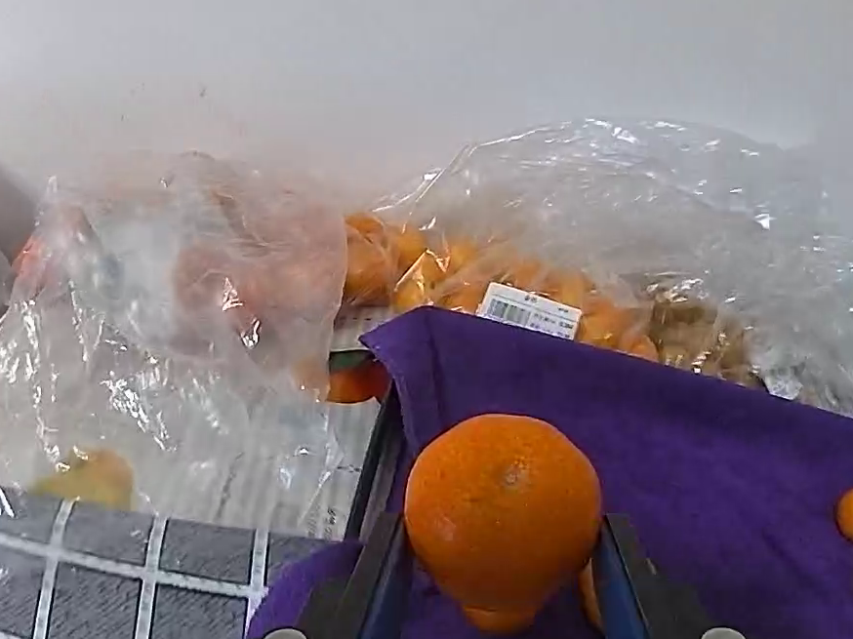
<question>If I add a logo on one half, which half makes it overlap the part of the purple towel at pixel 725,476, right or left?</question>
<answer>right</answer>
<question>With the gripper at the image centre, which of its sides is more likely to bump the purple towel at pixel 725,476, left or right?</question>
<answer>right</answer>
